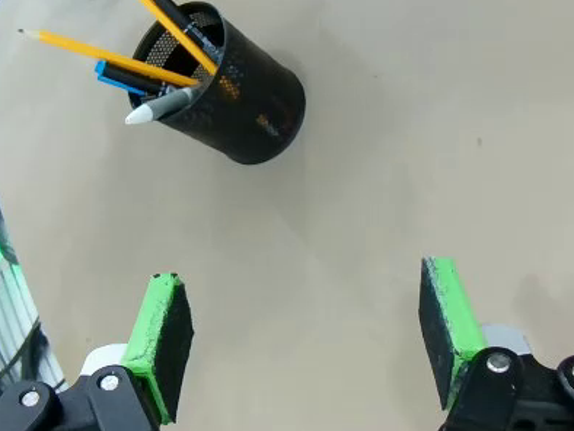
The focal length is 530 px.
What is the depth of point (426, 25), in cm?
34.9
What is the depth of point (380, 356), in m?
0.304
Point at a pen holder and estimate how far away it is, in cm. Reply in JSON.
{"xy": [248, 109], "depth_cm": 33.3}
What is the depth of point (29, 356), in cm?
64.7
